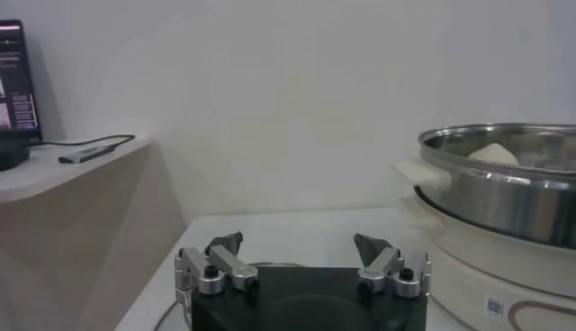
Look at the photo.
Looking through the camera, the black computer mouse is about 46.7 cm away.
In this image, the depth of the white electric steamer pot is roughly 31.2 cm.
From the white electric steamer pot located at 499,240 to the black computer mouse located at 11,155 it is 69.1 cm.
